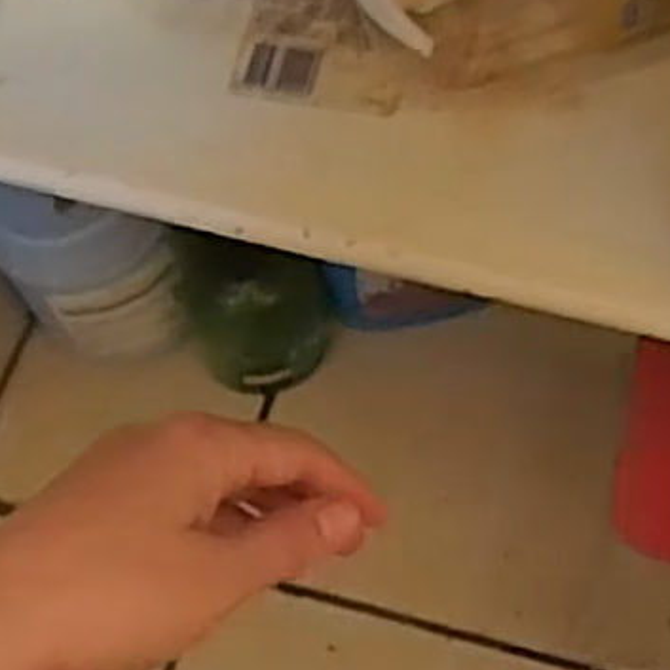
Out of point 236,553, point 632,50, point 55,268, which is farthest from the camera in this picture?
point 55,268

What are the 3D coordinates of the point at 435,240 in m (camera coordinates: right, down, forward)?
(0.038, -0.036, 0.486)

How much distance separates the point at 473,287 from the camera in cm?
48.2

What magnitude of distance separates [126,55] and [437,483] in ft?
1.273

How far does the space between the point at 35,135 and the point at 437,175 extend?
15.7cm

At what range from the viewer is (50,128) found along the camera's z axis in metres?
0.514

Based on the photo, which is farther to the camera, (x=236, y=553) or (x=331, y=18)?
(x=331, y=18)

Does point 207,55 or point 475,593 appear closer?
point 207,55

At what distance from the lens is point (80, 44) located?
1.742 feet

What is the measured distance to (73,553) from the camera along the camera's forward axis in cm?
33.5

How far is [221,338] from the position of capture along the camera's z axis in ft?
2.679

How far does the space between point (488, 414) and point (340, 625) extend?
156 millimetres

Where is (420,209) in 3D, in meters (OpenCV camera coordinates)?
(0.033, -0.048, 0.491)

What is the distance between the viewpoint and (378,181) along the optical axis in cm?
49.9

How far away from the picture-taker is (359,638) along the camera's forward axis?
2.552 ft

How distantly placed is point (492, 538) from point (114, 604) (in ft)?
1.611

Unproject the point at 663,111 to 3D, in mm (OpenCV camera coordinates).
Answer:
(125, -85, 483)

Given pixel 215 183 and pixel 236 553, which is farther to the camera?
pixel 215 183

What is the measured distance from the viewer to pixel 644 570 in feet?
2.466

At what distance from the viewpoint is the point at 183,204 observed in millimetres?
502

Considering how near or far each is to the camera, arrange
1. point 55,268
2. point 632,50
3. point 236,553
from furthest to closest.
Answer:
point 55,268, point 632,50, point 236,553

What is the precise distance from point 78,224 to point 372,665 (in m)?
0.306

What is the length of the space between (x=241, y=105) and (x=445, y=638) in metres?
0.386
